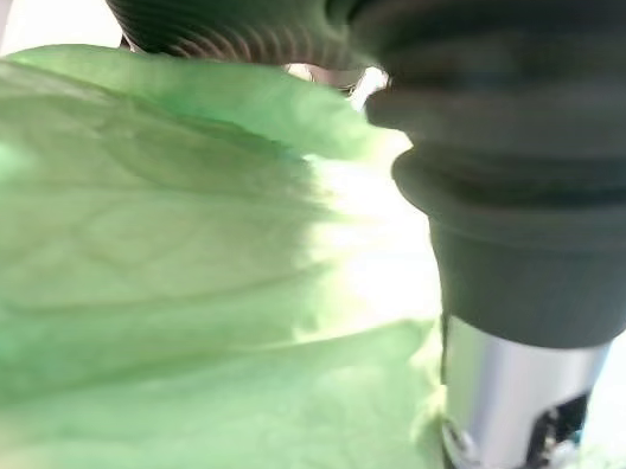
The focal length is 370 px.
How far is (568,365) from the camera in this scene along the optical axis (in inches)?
2.71

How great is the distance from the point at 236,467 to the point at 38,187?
3.27 inches

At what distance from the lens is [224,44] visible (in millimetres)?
89

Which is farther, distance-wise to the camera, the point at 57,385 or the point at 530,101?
the point at 57,385

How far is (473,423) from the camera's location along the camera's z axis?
0.08 meters

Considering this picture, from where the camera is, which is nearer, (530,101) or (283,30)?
(530,101)

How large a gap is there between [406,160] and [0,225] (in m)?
0.09

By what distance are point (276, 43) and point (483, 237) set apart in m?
0.06

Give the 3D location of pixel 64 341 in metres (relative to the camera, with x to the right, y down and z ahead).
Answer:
(-0.057, 0.025, 0.082)

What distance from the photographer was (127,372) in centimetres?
8.4

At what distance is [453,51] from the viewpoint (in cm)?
5.0

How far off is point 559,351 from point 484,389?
0.02m

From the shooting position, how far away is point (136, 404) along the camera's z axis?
0.268 feet

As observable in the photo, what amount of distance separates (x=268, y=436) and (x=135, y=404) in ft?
0.10

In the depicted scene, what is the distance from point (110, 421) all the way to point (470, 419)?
0.08m

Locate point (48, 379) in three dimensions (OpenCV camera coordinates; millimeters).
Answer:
(-60, 33, 80)

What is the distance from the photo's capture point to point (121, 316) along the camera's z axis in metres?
0.09

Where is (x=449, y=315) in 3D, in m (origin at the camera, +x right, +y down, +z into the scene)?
(0.028, 0.017, 0.077)

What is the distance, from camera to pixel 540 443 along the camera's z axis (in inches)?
3.11

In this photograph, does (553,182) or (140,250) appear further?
(140,250)

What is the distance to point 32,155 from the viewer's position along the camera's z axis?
91 mm
